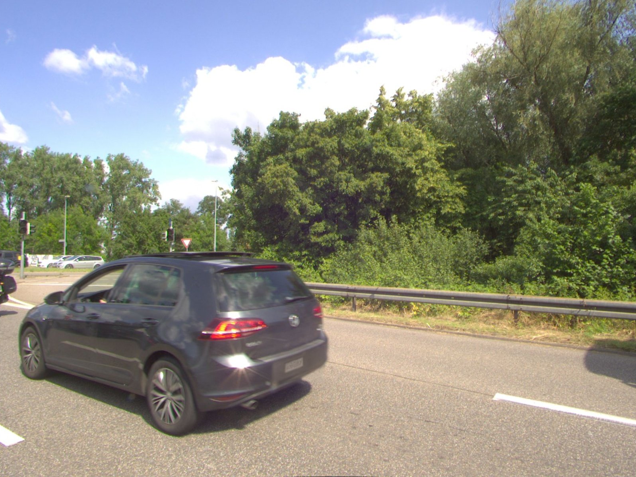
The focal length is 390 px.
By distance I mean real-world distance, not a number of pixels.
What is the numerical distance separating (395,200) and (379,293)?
50.7 ft

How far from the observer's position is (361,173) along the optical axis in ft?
83.5

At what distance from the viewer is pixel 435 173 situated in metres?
23.7

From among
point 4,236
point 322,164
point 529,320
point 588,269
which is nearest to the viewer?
point 529,320

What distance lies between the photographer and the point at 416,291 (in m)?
9.13

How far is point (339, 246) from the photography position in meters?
22.0

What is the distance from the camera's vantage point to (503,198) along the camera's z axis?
22.1 m

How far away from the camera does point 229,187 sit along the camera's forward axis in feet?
150

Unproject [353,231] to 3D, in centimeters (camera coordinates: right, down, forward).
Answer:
(205, -39, 2225)

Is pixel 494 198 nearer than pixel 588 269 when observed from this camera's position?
No

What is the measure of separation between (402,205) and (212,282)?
22.8 m

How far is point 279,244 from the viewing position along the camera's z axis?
2348 cm

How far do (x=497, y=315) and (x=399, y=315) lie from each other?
228cm

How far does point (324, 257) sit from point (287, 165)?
276 inches

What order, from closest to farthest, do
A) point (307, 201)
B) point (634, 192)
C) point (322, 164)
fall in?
point (634, 192)
point (307, 201)
point (322, 164)

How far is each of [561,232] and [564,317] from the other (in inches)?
154

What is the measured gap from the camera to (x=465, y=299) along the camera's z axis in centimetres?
850

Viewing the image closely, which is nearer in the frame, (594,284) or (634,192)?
(594,284)

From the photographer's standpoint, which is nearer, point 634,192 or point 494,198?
point 634,192

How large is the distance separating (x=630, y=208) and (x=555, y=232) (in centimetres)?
243

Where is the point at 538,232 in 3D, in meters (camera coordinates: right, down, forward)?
(7.59, -0.19, 13.18)

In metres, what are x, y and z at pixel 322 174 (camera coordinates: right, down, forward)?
(0.24, -3.44, 21.89)

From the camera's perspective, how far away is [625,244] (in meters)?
10.1
